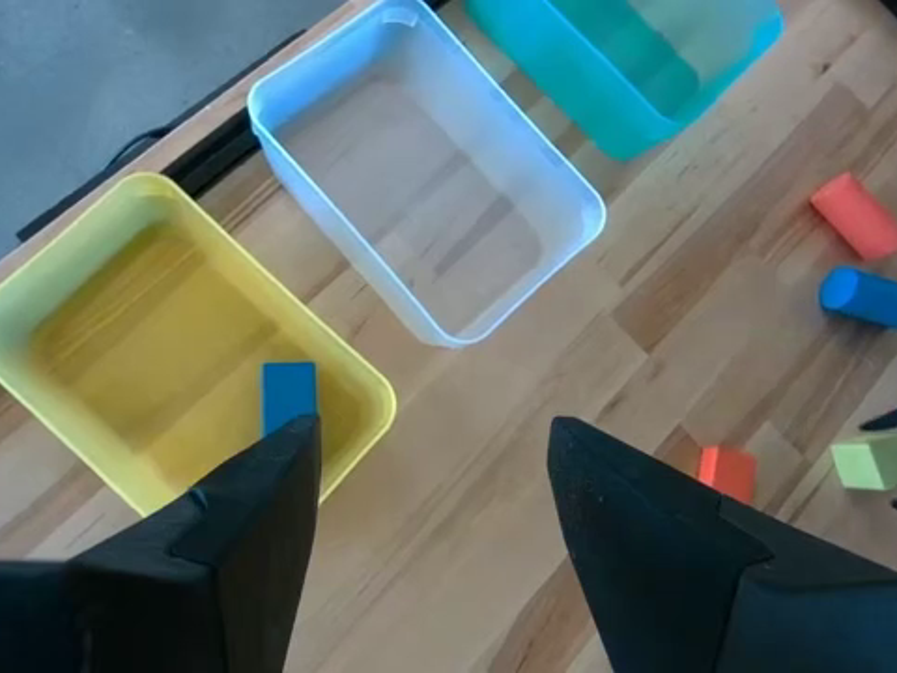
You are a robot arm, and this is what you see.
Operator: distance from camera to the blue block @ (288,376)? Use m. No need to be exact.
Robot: It's roughly 0.33 meters from the lens.
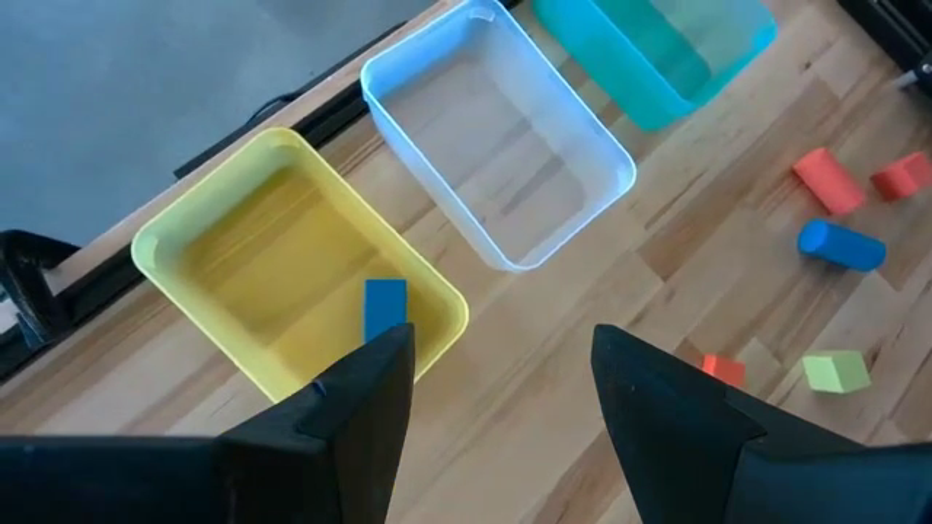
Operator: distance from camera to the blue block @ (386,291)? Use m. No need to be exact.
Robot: It's roughly 0.33 meters from the lens.
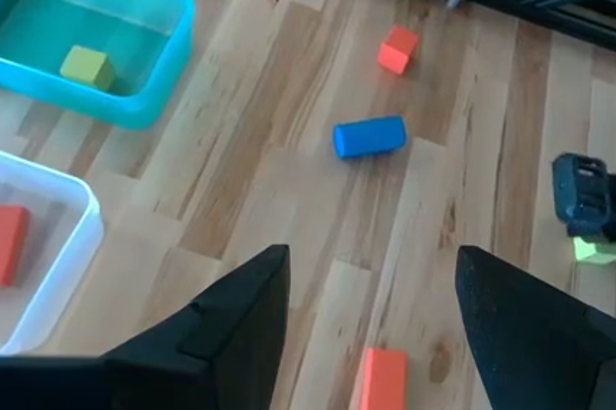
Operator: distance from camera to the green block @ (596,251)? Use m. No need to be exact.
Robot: It's roughly 0.42 meters from the lens.
